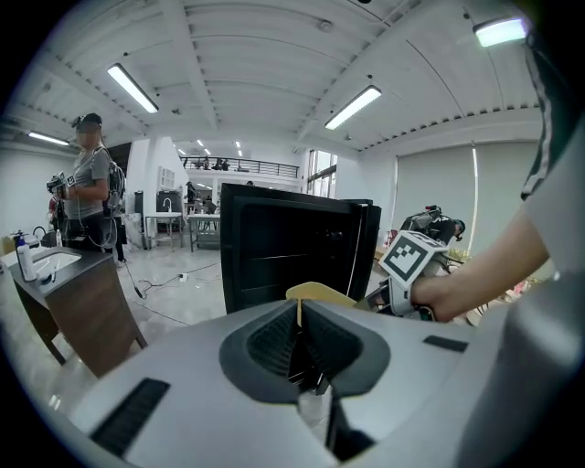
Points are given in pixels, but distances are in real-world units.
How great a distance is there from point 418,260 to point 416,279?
2.8cm

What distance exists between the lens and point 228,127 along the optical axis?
2.444m

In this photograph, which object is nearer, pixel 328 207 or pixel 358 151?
pixel 328 207

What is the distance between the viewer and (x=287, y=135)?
281.8cm

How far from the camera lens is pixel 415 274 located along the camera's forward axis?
143 mm

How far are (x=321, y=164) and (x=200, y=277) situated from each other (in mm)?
5114

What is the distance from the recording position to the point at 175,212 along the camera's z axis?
2.467 metres

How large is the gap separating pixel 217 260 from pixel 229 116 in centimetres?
289.2

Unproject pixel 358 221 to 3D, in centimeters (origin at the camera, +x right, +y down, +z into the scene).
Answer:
(18.7, -3.4, 38.0)

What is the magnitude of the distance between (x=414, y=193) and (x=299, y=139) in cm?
280.3

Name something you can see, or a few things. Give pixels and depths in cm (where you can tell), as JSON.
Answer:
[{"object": "person", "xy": [87, 196]}, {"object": "container", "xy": [321, 293], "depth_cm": 32.5}]

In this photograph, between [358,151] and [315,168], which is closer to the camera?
[358,151]

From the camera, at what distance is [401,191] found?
2582mm

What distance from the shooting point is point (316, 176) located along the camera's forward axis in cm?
493.2

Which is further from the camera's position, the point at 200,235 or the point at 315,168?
the point at 315,168

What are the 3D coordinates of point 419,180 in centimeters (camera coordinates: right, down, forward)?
(256.4, -109.2, 216.4)

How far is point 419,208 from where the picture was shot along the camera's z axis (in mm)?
2224

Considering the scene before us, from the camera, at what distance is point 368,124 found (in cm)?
216.0
